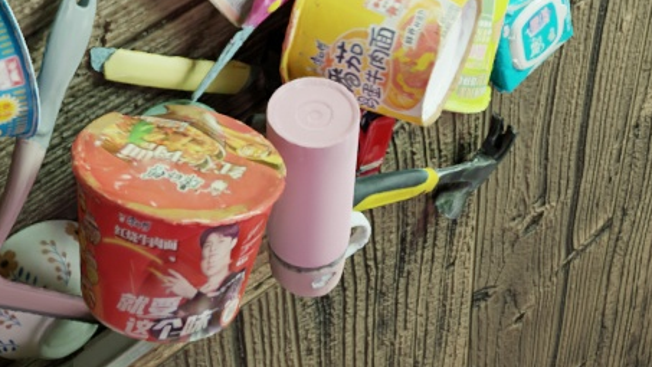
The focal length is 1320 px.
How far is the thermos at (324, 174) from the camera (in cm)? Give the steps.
Edges: (316, 77), (318, 297)
Real size parallel to the image plane ≈ 16.4 cm
Apparent size = √((318 - 316)² + (297 - 77)²) = 220 px
Depth = focal length × real size / apparent size = 1320 × 16.4 / 220 = 98.4 cm
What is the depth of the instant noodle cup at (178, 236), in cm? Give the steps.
Edges: (178, 103), (178, 342)
Real size parallel to the image plane ≈ 15.5 cm
Apparent size = 342 - 103 = 239 px
Depth = focal length × real size / apparent size = 1320 × 15.5 / 239 = 85.6 cm
